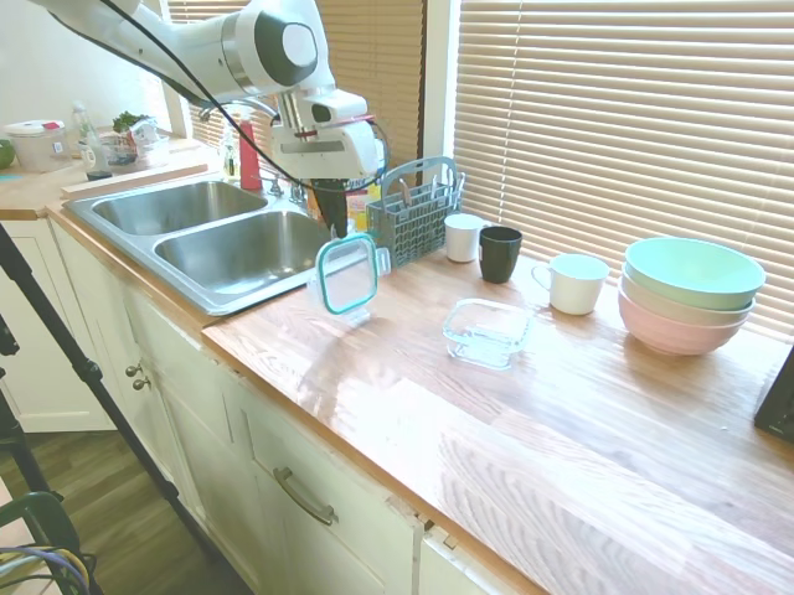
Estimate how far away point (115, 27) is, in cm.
42.4
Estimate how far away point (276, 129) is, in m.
0.744
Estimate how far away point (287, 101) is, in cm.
65.9
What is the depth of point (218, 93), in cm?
60.2
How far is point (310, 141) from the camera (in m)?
0.708
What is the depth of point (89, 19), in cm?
39.7
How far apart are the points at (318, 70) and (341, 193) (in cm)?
17.6
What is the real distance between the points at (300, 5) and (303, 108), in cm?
12.1
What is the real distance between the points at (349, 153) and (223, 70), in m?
0.181
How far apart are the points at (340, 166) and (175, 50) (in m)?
0.240
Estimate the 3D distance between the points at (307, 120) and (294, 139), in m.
0.072
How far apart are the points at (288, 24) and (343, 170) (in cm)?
19.3
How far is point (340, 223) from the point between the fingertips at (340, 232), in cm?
2.3
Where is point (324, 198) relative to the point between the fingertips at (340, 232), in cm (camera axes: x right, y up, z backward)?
-2.2, 4.8, 2.9
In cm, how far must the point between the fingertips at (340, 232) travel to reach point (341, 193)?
6.7
